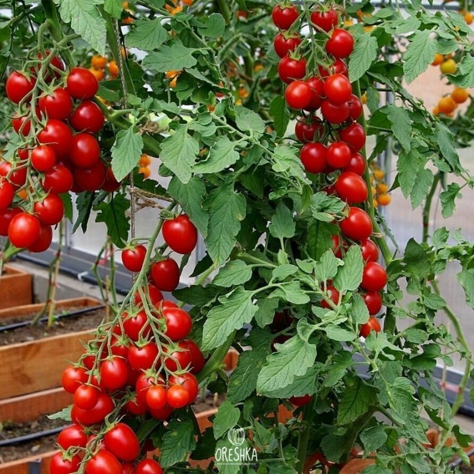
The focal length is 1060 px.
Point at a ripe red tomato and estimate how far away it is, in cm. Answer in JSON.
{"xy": [57, 137], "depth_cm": 88.6}
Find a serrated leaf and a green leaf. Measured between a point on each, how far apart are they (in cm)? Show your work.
Serrated leaf: at (227, 317), depth: about 89.2 cm
Green leaf: at (223, 221), depth: about 91.2 cm
Difference in the image plane: about 8.1 cm
Depth difference = 91.2 - 89.2 = 2.0 cm
Total distance = sqrt(difference in the image plane^2 + depth difference^2) = sqrt(8.1^2 + 2.0^2) = 8.3 cm
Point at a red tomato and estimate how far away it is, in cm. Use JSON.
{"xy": [180, 234], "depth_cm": 93.0}
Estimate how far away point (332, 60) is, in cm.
99.5
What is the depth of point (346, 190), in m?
0.993
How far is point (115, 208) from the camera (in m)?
1.115
